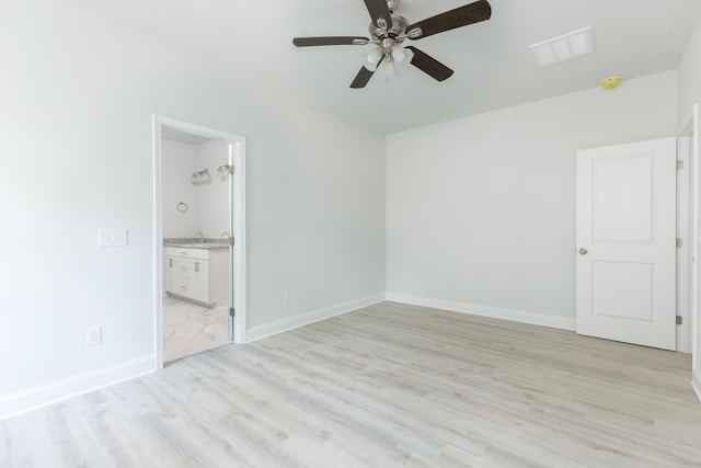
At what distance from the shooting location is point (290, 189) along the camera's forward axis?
12.9 ft

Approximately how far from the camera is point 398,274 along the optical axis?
17.6 ft

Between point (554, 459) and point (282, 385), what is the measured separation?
1.76m

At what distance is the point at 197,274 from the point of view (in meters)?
4.97

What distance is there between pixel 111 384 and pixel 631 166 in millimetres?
5093

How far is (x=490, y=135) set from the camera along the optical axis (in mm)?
4402

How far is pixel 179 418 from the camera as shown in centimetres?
206

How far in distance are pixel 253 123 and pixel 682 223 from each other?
436 centimetres

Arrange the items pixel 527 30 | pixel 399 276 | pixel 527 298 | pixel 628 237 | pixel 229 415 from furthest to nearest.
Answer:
pixel 399 276 → pixel 527 298 → pixel 628 237 → pixel 527 30 → pixel 229 415

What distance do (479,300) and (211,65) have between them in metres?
4.19

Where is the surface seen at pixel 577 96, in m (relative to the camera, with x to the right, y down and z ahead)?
(2.58, -1.56, 3.77)

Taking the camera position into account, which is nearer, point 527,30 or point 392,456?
point 392,456

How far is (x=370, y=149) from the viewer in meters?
5.14

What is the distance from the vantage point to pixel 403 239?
5.30 meters

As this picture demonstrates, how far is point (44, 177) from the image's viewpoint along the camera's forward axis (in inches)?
87.2

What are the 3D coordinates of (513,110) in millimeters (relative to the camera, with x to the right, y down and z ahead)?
(2068, -1574, 4215)

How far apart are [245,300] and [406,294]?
269 centimetres

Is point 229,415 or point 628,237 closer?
point 229,415

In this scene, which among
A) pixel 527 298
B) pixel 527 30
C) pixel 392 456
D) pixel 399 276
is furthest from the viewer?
pixel 399 276

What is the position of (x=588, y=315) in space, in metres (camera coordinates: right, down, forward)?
(2.59, 0.88, 3.61)

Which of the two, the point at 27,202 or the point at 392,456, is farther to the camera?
the point at 27,202

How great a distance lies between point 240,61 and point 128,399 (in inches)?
114

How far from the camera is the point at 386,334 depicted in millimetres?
3711
